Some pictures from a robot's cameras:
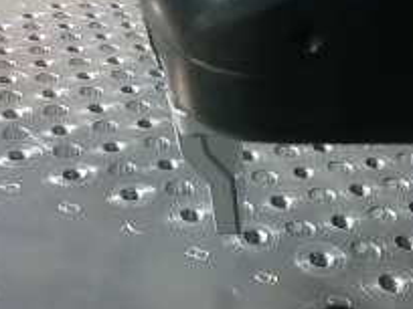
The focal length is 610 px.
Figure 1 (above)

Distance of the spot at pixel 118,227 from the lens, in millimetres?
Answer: Estimated at 173 mm.
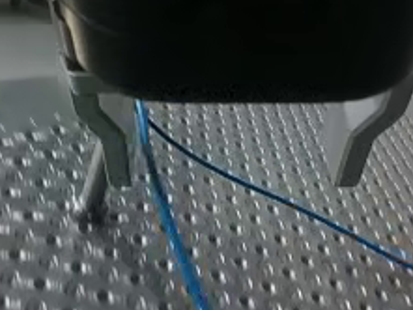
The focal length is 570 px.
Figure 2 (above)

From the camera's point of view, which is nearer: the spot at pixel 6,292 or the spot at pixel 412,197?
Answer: The spot at pixel 6,292 is closer.
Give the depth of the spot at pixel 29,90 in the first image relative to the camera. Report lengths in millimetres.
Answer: Around 243 mm.
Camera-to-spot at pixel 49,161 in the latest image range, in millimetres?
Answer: I'd say 322 mm.
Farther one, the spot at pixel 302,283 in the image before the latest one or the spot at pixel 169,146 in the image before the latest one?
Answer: The spot at pixel 169,146 in the image before the latest one is further.
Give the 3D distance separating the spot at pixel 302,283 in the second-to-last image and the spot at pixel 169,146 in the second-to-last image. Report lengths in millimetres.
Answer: Straight line: 77 mm.
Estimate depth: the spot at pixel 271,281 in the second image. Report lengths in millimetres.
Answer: The spot at pixel 271,281 in the second image sits about 305 mm away.
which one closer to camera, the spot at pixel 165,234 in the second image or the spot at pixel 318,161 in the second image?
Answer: The spot at pixel 165,234 in the second image.
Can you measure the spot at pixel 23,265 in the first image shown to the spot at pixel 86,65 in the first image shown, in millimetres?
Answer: 124 mm or so.
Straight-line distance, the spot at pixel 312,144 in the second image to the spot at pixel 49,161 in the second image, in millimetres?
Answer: Somewhere around 221 mm.
